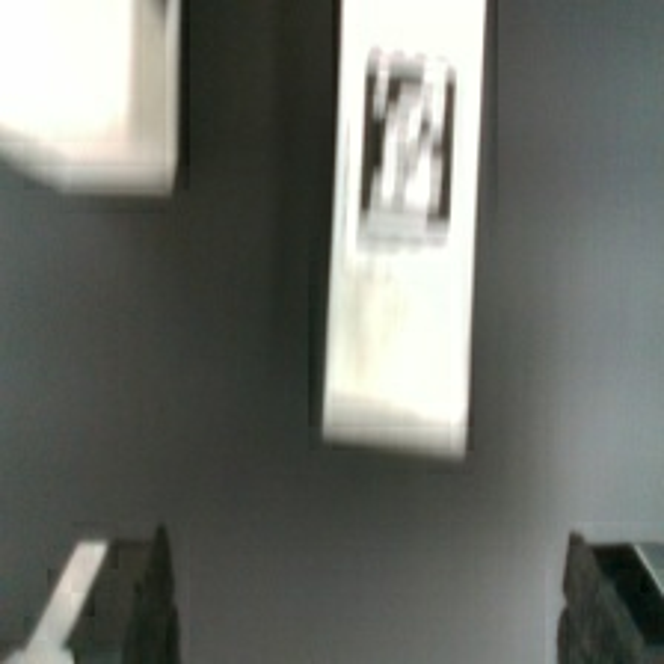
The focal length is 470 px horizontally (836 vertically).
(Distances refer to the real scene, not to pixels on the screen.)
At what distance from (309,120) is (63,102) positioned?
60 millimetres

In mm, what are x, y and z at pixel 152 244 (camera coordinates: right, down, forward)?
(-51, -13, 131)

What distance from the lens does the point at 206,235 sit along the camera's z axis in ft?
0.43

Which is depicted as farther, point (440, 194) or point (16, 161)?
point (16, 161)

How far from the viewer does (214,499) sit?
13.0 centimetres

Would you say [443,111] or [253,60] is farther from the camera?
[253,60]

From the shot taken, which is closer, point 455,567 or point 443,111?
point 443,111

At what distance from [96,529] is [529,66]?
140 millimetres

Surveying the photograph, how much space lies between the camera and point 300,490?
130 millimetres

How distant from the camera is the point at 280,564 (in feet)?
0.42

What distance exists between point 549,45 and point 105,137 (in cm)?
11.7

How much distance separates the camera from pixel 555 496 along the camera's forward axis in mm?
132

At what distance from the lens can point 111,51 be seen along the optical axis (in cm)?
10.3

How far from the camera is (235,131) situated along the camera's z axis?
0.13m

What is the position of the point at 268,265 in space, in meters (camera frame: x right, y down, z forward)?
(-0.019, -0.010, 0.131)

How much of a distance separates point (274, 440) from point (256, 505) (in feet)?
0.04

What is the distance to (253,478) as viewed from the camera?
0.13 m

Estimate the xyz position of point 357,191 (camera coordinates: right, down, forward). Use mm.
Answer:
(5, -17, 104)

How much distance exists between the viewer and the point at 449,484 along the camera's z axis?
131mm

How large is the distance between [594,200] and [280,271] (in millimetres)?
89
